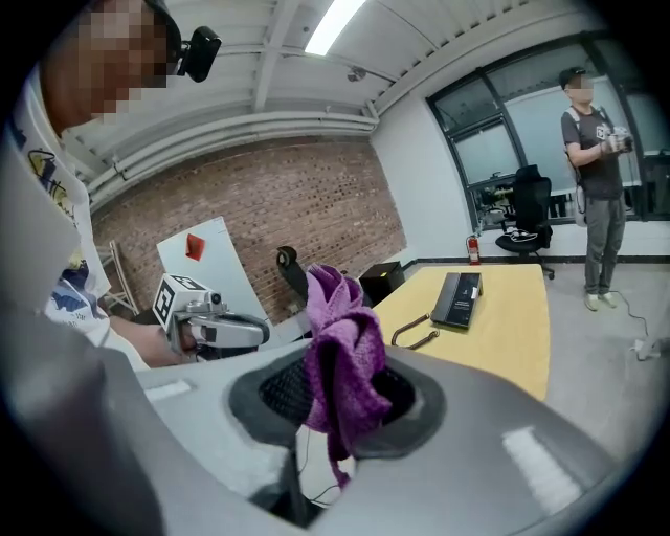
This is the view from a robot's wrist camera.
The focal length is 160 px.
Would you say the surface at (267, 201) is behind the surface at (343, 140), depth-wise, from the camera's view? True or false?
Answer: false
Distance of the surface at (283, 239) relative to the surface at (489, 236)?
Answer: around 2.6 m
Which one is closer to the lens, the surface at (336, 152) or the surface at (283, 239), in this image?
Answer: the surface at (283, 239)
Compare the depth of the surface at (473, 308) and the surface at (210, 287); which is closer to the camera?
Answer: the surface at (473, 308)
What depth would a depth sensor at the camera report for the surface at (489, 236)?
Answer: around 1.6 m
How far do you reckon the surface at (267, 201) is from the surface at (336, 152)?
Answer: around 1.3 m
